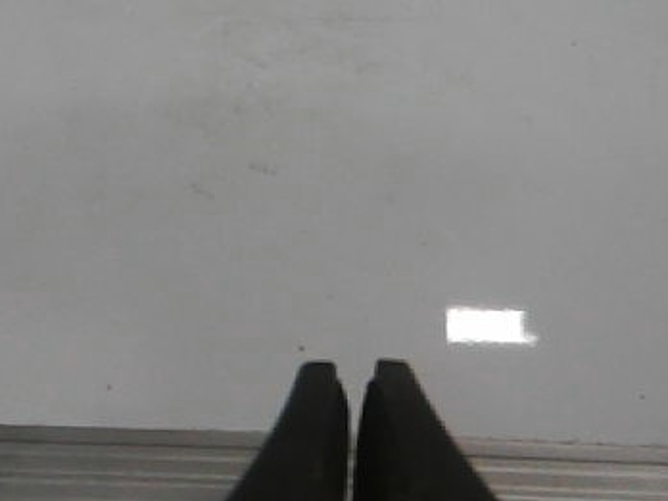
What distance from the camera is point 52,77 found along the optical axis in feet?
0.589

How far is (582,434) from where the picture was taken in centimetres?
17.5

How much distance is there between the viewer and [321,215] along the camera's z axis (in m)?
0.177

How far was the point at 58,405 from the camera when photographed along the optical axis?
182 mm

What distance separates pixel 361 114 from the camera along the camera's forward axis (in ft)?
0.576

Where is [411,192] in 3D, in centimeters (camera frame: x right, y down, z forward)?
(1.4, -1.1, 17.5)

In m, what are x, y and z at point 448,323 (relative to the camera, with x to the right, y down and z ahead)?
(0.021, 0.013, 0.176)

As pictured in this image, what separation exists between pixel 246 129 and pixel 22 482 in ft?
0.250

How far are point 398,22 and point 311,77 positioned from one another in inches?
0.76

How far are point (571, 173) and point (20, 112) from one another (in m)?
0.104

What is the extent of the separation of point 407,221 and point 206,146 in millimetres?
41

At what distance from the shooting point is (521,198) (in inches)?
6.84

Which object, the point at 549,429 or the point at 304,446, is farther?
the point at 549,429

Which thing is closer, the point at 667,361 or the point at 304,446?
the point at 304,446

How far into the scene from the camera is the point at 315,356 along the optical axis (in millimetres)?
178

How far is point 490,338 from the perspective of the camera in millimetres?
176

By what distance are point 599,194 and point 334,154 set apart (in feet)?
0.162

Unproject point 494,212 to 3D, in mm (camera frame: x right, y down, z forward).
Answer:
(30, -7, 174)

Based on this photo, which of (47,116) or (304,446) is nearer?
(304,446)

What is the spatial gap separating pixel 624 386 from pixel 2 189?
0.121 metres

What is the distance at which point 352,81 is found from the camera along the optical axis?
17.6cm
